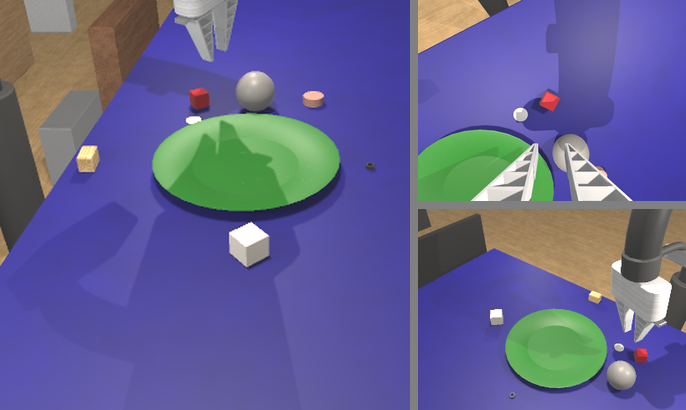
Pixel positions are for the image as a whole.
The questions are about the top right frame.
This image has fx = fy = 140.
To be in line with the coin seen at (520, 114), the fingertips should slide 1.9 inches to the left.
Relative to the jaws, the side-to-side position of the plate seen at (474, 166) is 5.0 inches to the left.
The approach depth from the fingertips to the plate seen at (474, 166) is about 2.6 inches.
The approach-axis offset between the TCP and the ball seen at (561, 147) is 1.9 inches.
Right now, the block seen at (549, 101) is 3.1 inches from the gripper tips.
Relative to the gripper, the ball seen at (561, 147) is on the right.
